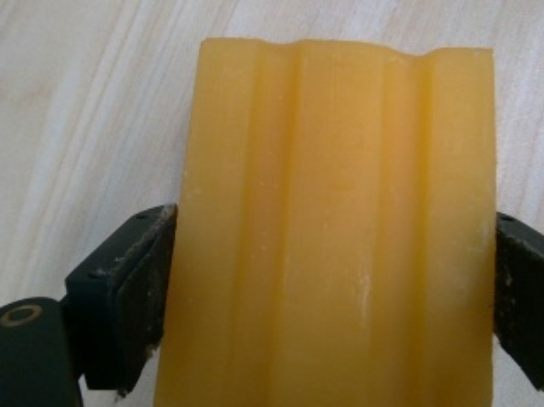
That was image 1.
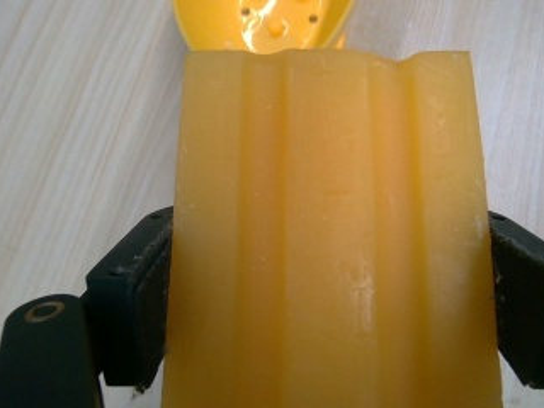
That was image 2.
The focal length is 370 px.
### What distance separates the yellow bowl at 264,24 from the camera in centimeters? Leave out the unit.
18.2

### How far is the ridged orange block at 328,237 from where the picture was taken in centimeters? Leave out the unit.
7.6

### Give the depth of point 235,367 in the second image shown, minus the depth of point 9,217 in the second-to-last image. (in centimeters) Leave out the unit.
-5.0

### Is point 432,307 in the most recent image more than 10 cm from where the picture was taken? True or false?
false

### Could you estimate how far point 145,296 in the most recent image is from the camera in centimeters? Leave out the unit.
7.1

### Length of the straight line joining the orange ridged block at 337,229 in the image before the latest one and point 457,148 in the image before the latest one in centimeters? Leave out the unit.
3.1

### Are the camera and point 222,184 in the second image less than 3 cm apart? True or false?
false

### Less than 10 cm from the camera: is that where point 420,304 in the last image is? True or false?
true

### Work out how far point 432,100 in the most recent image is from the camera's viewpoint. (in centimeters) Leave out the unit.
8.1

